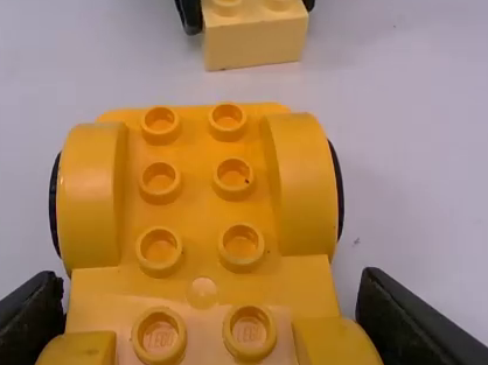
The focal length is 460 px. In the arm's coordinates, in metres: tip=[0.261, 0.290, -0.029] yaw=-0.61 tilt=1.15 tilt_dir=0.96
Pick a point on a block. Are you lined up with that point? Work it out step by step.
Block: pixel (255, 12)
Spot straight below the gripper: (211, 296)
Error right in the picture ~ 0.014 m
Error up in the picture ~ 0.083 m
Picture right, in the arm's axes = (cos(yaw), sin(yaw)) = (cos(-0.61), sin(-0.61)) = (0.820, -0.573)
Picture up, in the arm's axes = (-sin(yaw), cos(yaw)) = (0.573, 0.820)
Move = error right * picture right + error up * picture up = 0.014 * (0.820, -0.573) + 0.083 * (0.573, 0.820) = (0.059, 0.060) m
New position = tip + move = (0.261, 0.290) + (0.059, 0.060) = (0.320, 0.350) m
Distance to move = sqrt(0.059**2 + 0.060**2) = 0.084 m
Lined up (within 0.02 m)? 0.084 >= 0.02, so no
